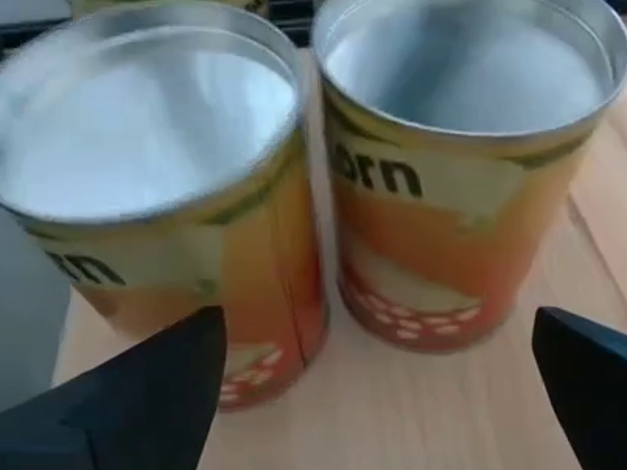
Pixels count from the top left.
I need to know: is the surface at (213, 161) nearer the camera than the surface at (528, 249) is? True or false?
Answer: True.
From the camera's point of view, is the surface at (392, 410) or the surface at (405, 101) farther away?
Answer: surface at (392, 410)
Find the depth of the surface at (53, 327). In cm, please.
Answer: 126.9
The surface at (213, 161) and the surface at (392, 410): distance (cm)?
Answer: 10.2
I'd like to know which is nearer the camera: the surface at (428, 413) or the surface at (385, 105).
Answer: surface at (385, 105)
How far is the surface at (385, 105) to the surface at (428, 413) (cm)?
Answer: 10.1
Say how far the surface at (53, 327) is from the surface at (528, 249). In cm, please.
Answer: 135.2
